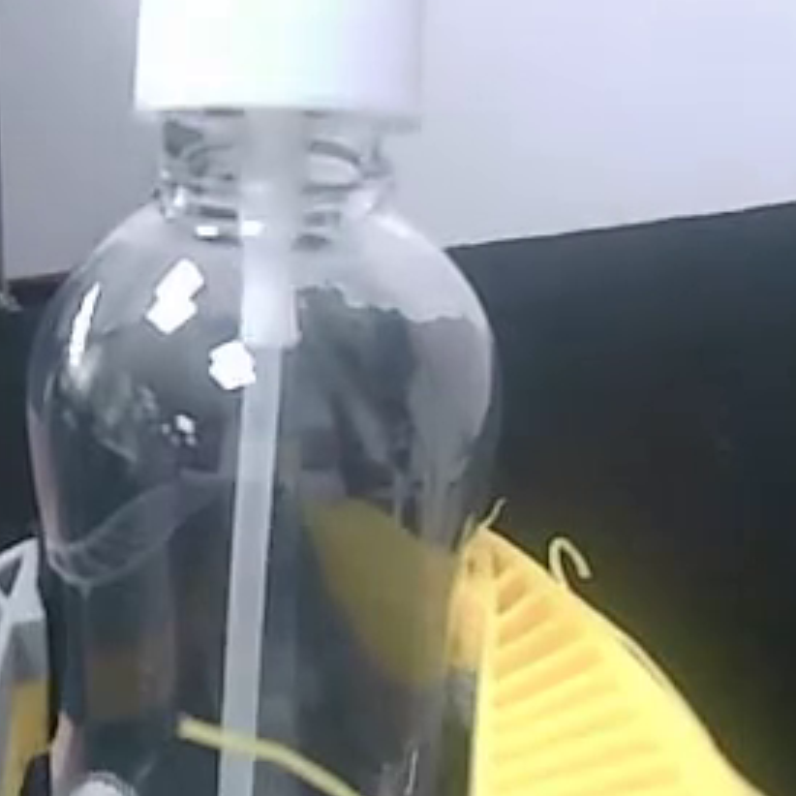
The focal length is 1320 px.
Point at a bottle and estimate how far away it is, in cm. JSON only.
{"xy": [262, 419], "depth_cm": 10.2}
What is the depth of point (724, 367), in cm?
54.8
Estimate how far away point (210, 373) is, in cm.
10.2
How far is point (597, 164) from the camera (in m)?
1.023
